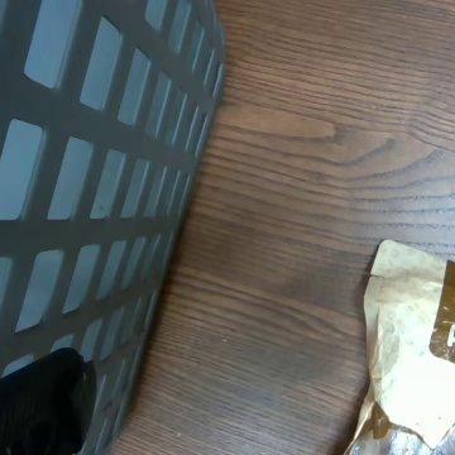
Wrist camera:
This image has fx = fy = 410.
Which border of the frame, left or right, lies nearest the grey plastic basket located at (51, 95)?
Left.
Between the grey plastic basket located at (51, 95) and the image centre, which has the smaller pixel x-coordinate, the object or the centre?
The object.
